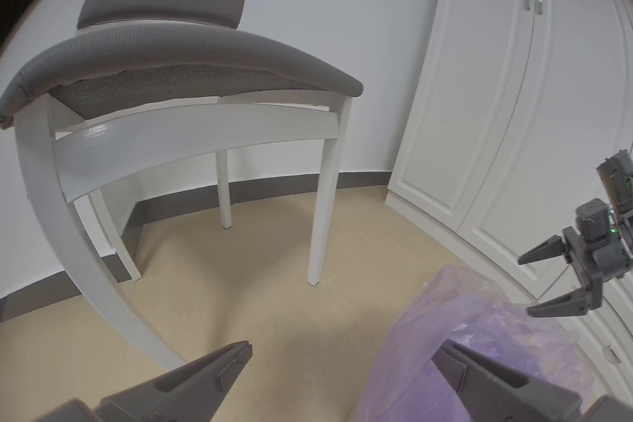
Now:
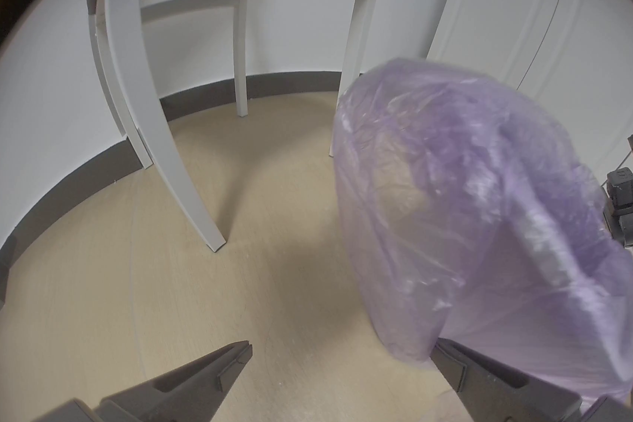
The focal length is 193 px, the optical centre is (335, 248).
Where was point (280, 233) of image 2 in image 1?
[264, 376]
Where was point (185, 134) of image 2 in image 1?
[171, 243]
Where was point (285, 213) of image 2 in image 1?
[267, 355]
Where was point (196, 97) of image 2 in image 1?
[183, 200]
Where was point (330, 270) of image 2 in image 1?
[309, 411]
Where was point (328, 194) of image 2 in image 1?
[306, 330]
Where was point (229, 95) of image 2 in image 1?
[214, 200]
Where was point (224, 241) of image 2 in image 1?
hidden
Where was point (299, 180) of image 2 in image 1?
[279, 314]
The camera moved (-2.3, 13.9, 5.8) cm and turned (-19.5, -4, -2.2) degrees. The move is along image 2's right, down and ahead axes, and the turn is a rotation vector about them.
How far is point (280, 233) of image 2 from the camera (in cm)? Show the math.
Same point in image 1: (264, 376)
Lens distortion: too large to triangulate
Depth by eye ≈ 31.1 cm
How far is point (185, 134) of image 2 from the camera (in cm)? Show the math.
Same point in image 1: (171, 243)
Lens distortion: too large to triangulate
Depth by eye ≈ 43.2 cm
